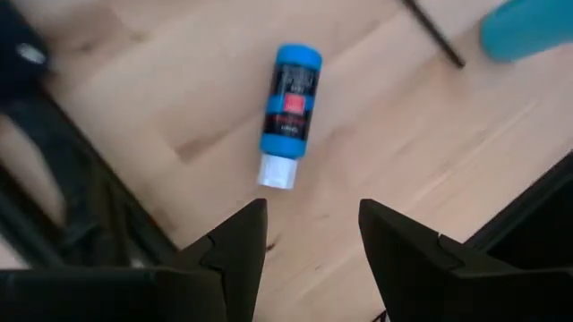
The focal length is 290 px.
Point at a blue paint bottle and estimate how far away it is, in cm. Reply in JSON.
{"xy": [288, 114], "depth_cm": 19.5}
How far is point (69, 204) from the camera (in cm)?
16.3
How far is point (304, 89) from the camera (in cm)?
19.6
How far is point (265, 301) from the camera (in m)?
0.233
